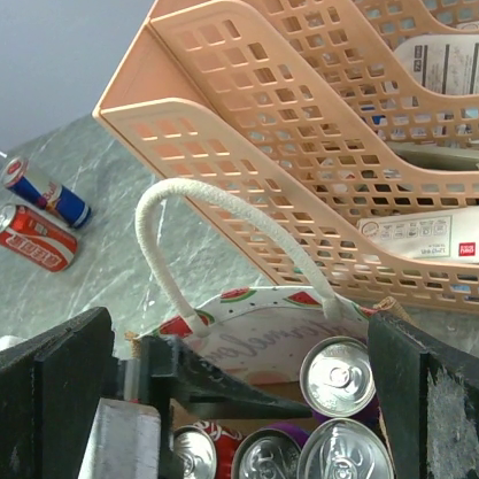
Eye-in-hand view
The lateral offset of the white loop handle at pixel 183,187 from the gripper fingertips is 4 cm to the left.
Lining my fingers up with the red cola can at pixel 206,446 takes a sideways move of 3 cm to the left.
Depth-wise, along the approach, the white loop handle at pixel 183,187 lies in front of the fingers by 11 cm.
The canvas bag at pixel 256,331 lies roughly 23 cm from the fingertips.
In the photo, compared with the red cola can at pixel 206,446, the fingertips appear higher.
